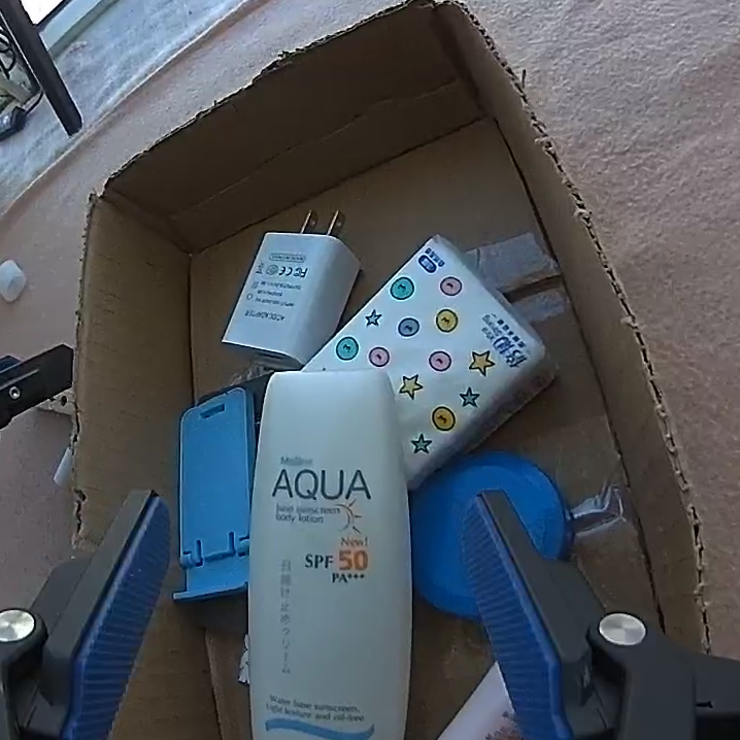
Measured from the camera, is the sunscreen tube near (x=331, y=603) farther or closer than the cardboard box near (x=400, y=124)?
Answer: closer
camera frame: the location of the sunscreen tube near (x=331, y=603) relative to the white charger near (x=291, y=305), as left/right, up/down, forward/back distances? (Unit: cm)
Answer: 1.2 right, 8.2 down, 6.0 back
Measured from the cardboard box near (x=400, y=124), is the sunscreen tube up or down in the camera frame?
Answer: down
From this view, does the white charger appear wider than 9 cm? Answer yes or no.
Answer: no
